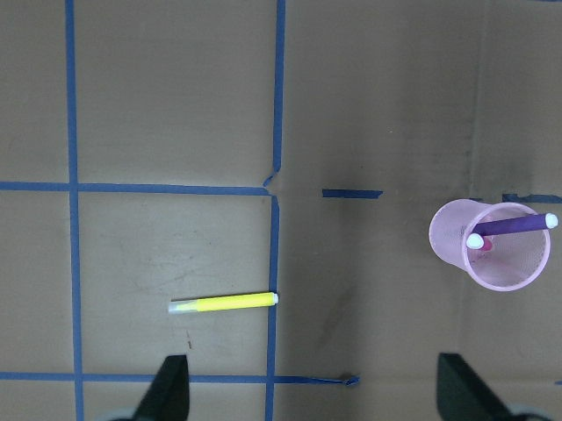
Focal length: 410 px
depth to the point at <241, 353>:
50.8 cm
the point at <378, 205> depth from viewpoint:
49.4 cm
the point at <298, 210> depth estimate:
49.1 cm
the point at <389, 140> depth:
48.6 cm
